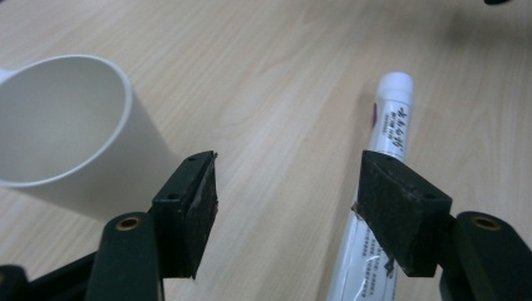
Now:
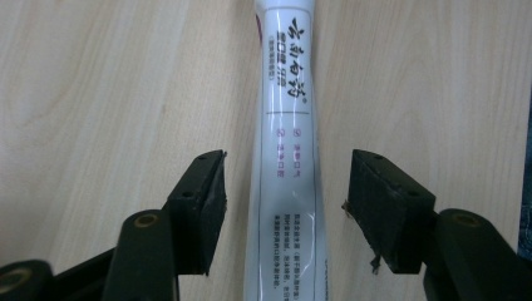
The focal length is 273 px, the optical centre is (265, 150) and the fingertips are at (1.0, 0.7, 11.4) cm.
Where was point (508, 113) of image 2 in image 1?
out of view
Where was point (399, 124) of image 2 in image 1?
[458, 190]
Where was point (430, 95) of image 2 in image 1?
[484, 178]
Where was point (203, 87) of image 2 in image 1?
[332, 134]
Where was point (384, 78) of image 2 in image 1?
[450, 159]
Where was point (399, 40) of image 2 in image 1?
[462, 140]
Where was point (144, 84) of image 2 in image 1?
[296, 124]
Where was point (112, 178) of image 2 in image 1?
[264, 169]
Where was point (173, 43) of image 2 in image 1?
[318, 108]
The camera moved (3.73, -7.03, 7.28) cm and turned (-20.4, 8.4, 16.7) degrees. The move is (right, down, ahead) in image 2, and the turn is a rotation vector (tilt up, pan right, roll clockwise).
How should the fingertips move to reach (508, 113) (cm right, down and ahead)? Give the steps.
Match in image 1: out of view, so can't triangulate
Depth ≈ 14.3 cm
Right of the camera ≈ 12.9 cm
Down from the camera ≈ -2.0 cm
Offset = (right, down, depth) − fingertips = (12.9, -2.0, 14.3) − (1.0, 0.7, 11.4) = (11.9, -2.7, 2.9) cm
Between the fingers? no
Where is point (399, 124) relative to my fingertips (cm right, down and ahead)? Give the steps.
Match in image 1: (458, 190)
Lens distortion: small
Without the rotation = (458, 190) rotated by (20.4, -8.4, -16.7) degrees = (400, 44)
Shift in y = 44 − 124 = -80 px
Pixels from centre = 44 − 150 = -106 px
Depth = (focal length × move down − pixels from centre × move ahead) ÷ shift = (273 × (-7.03) − (-106) × 7.28) ÷ (-80) = (-1919.19 − (-771.68)) ÷ (-80) = -1147.51 ÷ (-80) = 14.3 cm
Right of the camera = (x − centre x) × depth ÷ focal length = (399 − 265) × 14.3 ÷ 273 = 7.0 cm
Down from the camera = (y − centre y) × depth ÷ focal length = (124 − 150) × 14.3 ÷ 273 = -1.4 cm
Offset = (right, down, depth) − fingertips = (7.0, -1.4, 14.3) − (1.0, 0.7, 11.4) = (6.0, -2.1, 2.9) cm
Between the fingers? no
